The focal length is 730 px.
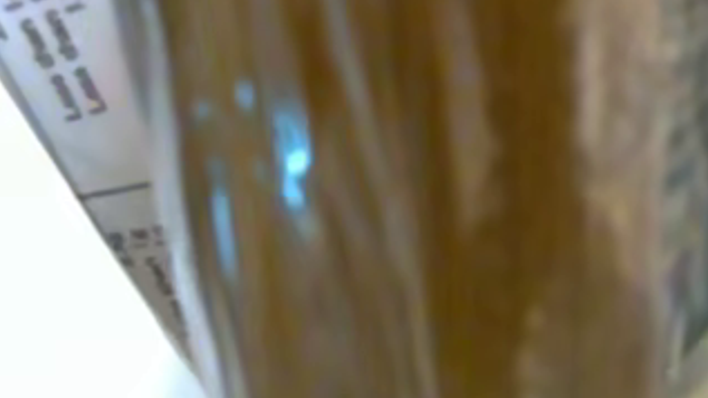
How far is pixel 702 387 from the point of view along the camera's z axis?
306 mm

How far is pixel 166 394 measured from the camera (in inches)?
17.56

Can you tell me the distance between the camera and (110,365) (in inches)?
16.21

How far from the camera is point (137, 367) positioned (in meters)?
0.423
